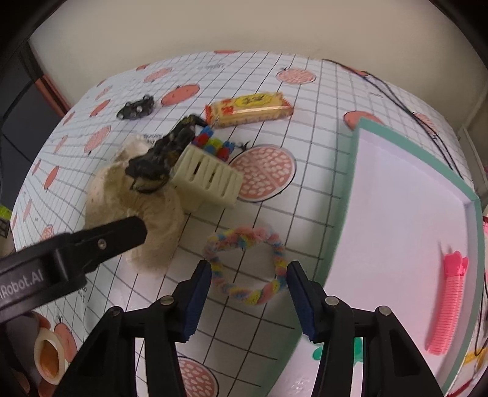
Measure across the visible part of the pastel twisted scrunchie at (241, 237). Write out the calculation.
Physical span ~ 5.8 cm
Opposite edges: (238, 227), (254, 304)
Span in the image = sqrt((254 - 238)**2 + (304 - 227)**2) = 79 px
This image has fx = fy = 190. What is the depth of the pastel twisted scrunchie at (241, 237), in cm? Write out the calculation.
Depth = focal length * physical span / span in the image = 190 * 5.8 / 79 = 13.9 cm
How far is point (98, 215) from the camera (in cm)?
9.7
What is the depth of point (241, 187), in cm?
17.3
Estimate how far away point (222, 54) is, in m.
0.32
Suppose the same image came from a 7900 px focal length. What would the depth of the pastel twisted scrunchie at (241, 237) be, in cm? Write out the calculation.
Depth = focal length * physical span / span in the image = 7900 * 5.8 / 79 = 580.0 cm
